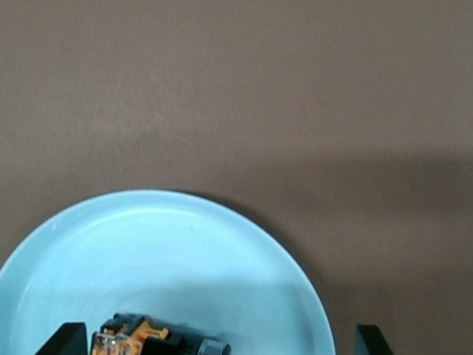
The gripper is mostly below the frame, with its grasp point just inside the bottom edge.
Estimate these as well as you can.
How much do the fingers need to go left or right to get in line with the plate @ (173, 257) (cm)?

left 3.0

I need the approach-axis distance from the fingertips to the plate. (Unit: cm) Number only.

7.8

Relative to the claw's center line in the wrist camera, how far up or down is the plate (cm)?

up 1.3

